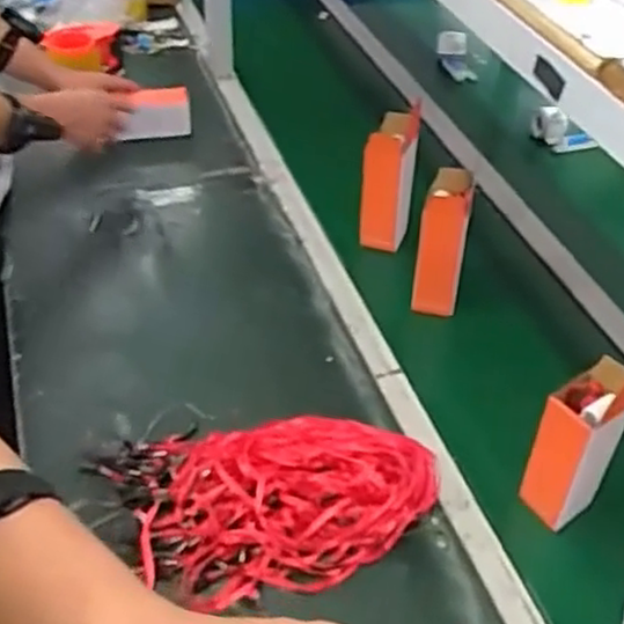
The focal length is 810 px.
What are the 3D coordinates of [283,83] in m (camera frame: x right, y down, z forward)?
(-0.068, -0.560, 1.949)

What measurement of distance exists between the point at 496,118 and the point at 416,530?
99.8cm

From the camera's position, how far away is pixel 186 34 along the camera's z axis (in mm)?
1732

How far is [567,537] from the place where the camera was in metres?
1.045

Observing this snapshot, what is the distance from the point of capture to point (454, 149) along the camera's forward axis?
1.478 metres

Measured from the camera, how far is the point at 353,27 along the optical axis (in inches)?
73.81

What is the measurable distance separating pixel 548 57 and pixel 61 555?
46.4cm

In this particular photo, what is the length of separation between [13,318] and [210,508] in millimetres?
404

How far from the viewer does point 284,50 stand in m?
1.970

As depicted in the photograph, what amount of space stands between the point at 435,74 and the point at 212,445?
1.141 meters

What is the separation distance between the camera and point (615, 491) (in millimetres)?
1044

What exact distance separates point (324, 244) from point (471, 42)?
0.712 m

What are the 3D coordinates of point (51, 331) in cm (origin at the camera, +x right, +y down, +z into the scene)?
(-32.9, 2.0, 110.1)

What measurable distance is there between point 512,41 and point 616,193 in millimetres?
868

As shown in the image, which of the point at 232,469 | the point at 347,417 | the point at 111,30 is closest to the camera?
the point at 232,469

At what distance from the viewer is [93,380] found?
1045 mm

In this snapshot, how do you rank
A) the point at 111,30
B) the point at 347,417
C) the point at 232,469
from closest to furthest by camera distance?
1. the point at 232,469
2. the point at 347,417
3. the point at 111,30

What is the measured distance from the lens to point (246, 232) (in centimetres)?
126.1

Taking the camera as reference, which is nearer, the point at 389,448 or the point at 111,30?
the point at 389,448

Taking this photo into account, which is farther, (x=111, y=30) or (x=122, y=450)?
(x=111, y=30)

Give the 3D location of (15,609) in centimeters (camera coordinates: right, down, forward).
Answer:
(-11.9, 12.0, 36.9)

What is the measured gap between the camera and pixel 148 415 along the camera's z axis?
101.7 cm
